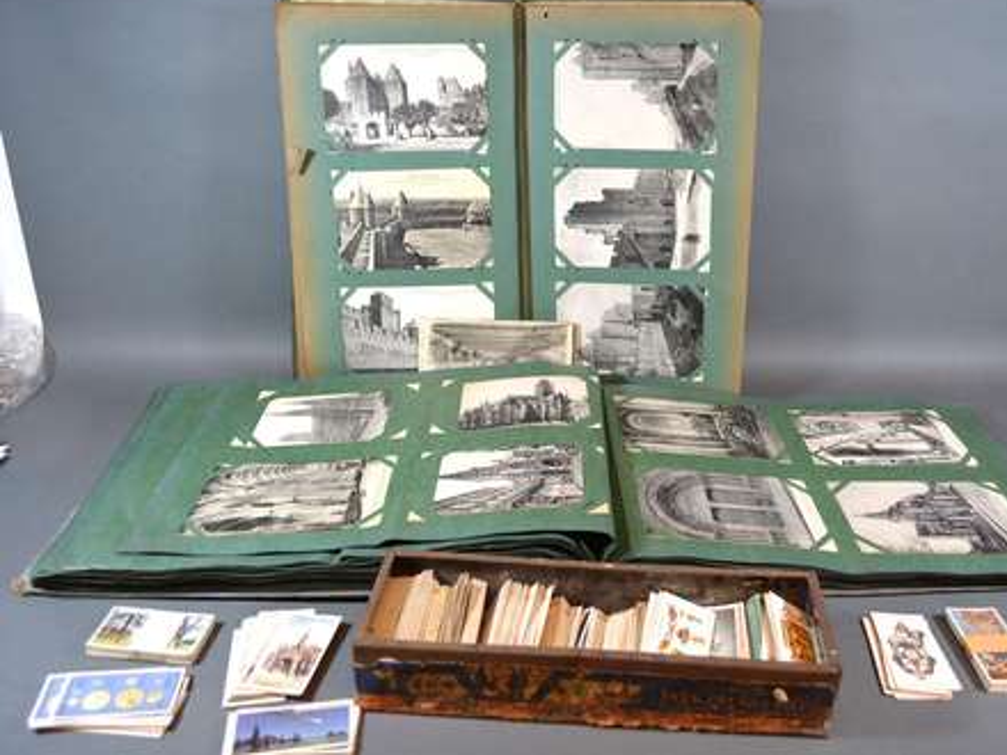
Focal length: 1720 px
Of the black and white postcard seen at column 289, row 497 and the surface at column 17, row 371, the lower depth value goes to the black and white postcard seen at column 289, row 497.
From where the picture was taken, the open postcard album seen at column 552, row 483 is about 4 ft away.
Between the stack of postcards seen at column 110, row 701 and the surface at column 889, row 477, the lens is nearest to the stack of postcards seen at column 110, row 701.
In this image, the depth of the surface at column 912, row 614 is roughly 4 ft.
The estimated depth of the surface at column 648, row 428 from the camera is 4 ft.
